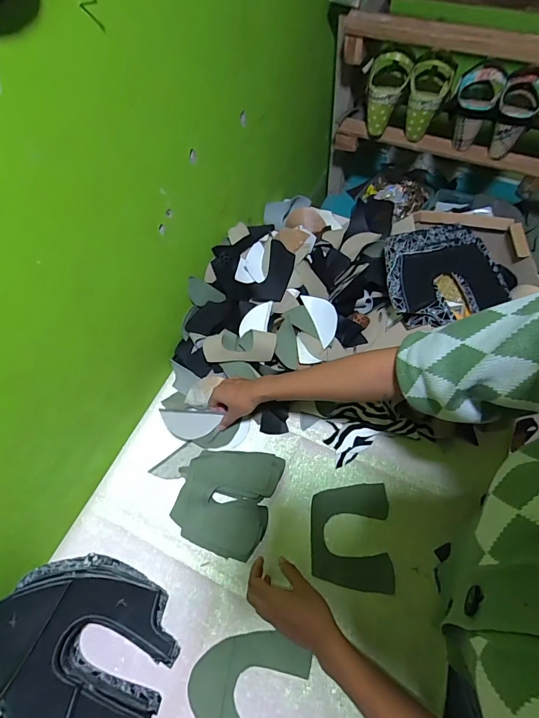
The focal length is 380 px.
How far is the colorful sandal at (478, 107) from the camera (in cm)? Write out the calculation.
Edges: (495, 64), (455, 150)
Physical size ≈ 18.7 cm
Size in the image = √((495 − 455)² + (150 − 64)²) = 95 px
Depth = focal length × physical size / size in the image = 380 × 18.7 / 95 = 74.8 cm
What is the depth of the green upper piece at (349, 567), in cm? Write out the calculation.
Edges: (362, 484), (362, 592)
Physical size ≈ 17.1 cm
Size in the image = 592 − 484 = 108 px
Depth = focal length × physical size / size in the image = 380 × 17.1 / 108 = 60.2 cm
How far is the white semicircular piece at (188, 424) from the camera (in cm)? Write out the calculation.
Edges: (161, 417), (224, 414)
Physical size ≈ 11.0 cm
Size in the image = √((224 − 161)² + (417 − 414)²) = 63 px
Depth = focal length × physical size / size in the image = 380 × 11.0 / 63 = 66.3 cm
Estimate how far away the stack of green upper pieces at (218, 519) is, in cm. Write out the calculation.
Edges: (258, 452), (225, 558)
Physical size ≈ 18.1 cm
Size in the image = √((258 − 225)² + (558 − 452)²) = 111 px
Depth = focal length × physical size / size in the image = 380 × 18.1 / 111 = 62.0 cm
